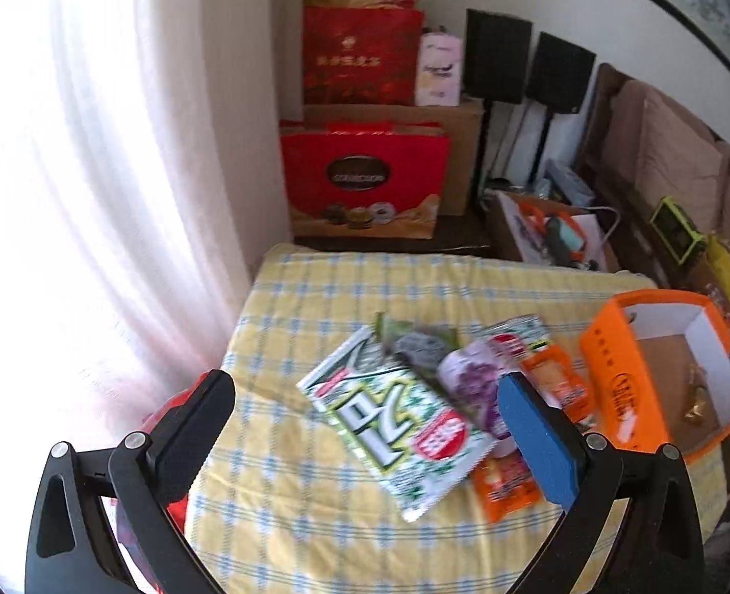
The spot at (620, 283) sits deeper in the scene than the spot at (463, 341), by 5.4 centimeters.
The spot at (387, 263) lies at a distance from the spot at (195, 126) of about 24.3 centimeters.
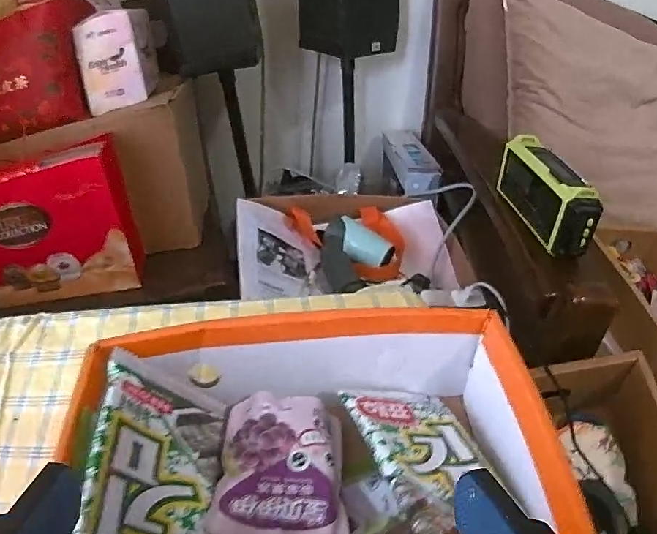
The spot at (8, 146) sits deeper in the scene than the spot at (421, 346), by 28.1 centimeters.
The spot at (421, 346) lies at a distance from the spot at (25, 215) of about 57.2 centimeters.
